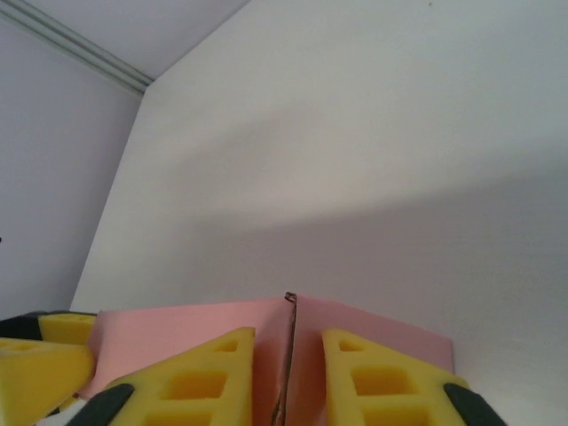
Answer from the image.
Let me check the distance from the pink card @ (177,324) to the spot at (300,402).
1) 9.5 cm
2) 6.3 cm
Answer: 2)
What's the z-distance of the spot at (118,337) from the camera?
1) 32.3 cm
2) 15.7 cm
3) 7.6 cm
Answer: 2)
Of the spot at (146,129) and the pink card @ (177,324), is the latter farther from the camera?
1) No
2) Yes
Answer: 1)
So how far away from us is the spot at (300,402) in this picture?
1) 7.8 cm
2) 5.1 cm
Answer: 1)
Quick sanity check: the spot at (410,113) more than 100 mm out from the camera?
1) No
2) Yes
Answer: 2)
